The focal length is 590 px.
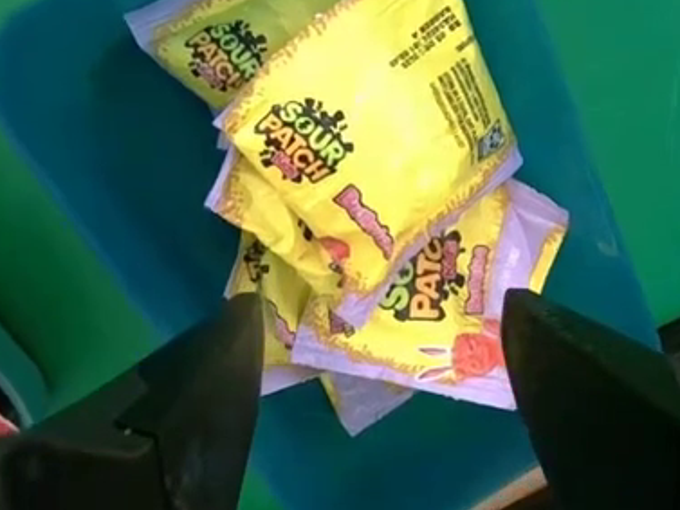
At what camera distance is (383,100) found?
156 millimetres

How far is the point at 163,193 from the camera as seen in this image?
20.0 centimetres

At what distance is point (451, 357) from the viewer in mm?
206

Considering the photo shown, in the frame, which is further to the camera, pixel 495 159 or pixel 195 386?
pixel 495 159

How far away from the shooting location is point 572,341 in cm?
8.4

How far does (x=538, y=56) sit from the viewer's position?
0.155 metres

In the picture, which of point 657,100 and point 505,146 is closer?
point 505,146

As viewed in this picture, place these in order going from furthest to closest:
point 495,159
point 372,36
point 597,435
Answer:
point 495,159, point 372,36, point 597,435

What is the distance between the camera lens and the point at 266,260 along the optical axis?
190mm

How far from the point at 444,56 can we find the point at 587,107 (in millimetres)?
97

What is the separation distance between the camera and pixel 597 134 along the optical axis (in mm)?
237

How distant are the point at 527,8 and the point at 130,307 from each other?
160 millimetres

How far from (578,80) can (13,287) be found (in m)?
0.221

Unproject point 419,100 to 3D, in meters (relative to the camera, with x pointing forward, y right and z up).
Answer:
(0.160, 0.022, 0.043)

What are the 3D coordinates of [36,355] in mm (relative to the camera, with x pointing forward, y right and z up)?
(207, -108, -36)

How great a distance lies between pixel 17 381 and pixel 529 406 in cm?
15.5

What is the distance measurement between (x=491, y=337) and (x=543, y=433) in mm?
118

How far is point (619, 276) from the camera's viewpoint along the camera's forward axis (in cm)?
18.3

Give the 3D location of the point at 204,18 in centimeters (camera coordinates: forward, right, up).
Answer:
(16.6, -3.9, 6.9)

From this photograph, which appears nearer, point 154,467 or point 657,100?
point 154,467

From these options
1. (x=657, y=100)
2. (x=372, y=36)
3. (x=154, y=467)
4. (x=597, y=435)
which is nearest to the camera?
(x=154, y=467)

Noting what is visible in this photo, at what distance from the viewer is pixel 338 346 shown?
0.198 m

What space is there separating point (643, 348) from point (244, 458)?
0.198 ft
